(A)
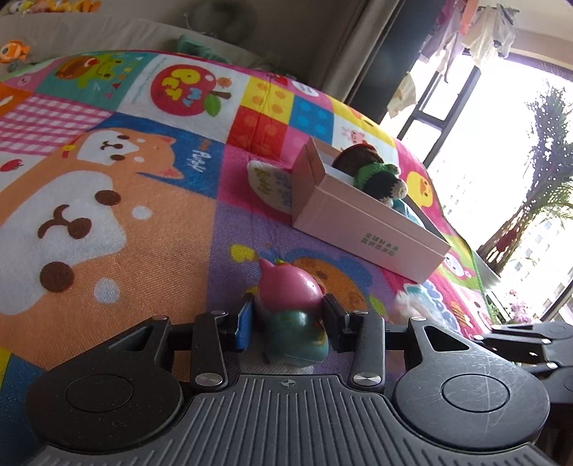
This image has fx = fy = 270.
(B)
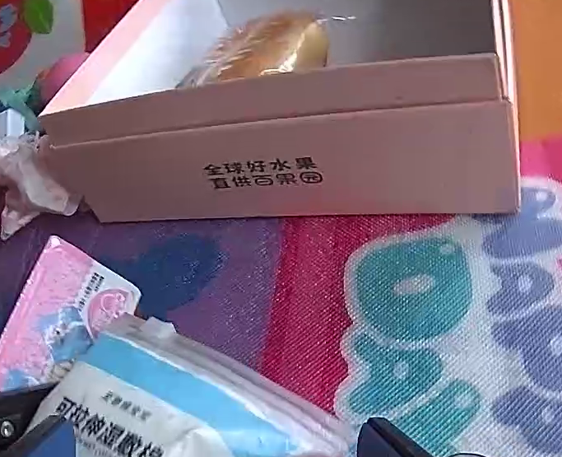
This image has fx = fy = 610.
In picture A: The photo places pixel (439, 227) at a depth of 61 centimetres.
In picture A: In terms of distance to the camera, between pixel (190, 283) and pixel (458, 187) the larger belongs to pixel (458, 187).
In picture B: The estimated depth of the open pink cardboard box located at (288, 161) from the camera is 24 centimetres.
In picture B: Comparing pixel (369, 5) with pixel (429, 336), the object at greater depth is pixel (369, 5).
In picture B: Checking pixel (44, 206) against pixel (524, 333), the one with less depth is pixel (524, 333).
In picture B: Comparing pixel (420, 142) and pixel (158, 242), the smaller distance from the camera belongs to pixel (420, 142).
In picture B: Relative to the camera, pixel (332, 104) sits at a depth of 21 centimetres.
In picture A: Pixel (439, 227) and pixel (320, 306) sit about 61 centimetres from each other.
